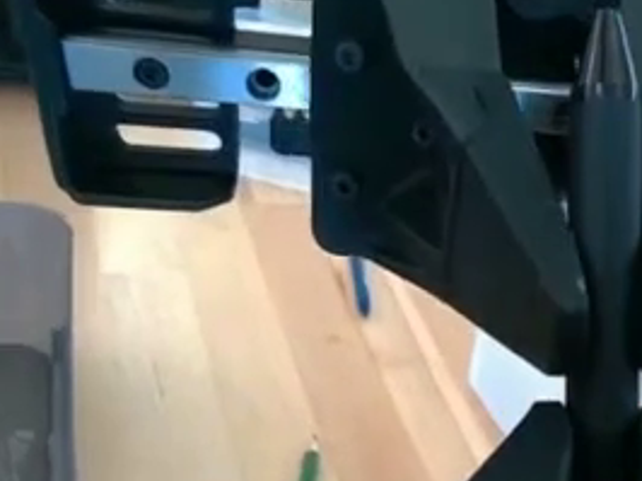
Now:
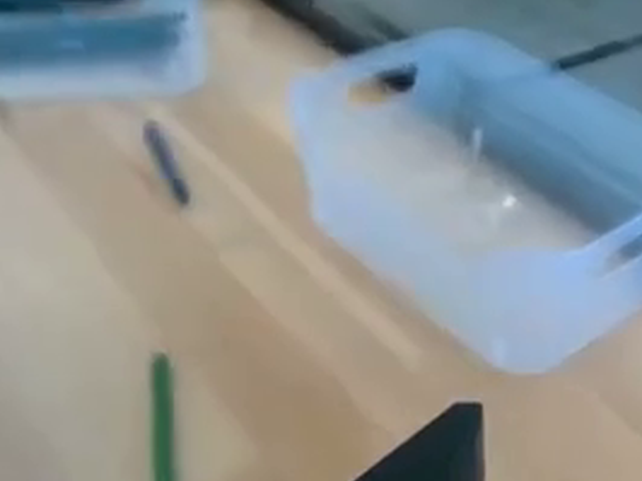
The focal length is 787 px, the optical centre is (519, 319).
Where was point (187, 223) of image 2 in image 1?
[362, 333]
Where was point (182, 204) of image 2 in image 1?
[363, 315]
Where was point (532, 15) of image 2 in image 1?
out of view
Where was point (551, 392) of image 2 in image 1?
out of view
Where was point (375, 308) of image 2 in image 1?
hidden
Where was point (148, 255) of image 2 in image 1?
[325, 354]
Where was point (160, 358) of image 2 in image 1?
[313, 453]
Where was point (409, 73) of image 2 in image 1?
hidden
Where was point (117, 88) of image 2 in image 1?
hidden
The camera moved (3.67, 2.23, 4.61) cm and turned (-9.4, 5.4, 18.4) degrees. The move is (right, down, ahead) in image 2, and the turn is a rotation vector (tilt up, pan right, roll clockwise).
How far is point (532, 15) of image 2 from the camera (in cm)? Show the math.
Same point in image 1: out of view, so can't triangulate
Depth by eye ≈ 287.3 cm
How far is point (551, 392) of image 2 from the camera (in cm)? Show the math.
Same point in image 1: out of view, so can't triangulate
Depth by eye ≈ 37.3 cm
